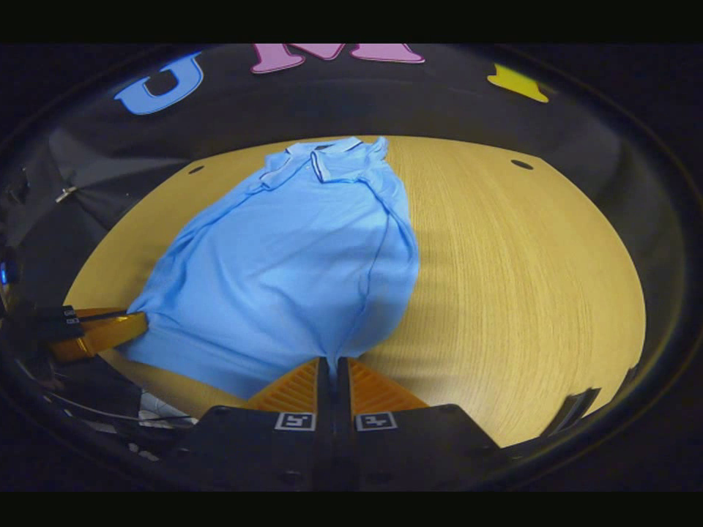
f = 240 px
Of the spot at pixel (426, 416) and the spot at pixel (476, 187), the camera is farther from the spot at pixel (476, 187).
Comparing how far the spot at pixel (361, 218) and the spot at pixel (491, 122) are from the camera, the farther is the spot at pixel (491, 122).
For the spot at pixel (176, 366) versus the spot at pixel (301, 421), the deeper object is the spot at pixel (176, 366).
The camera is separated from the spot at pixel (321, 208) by 0.32 m.
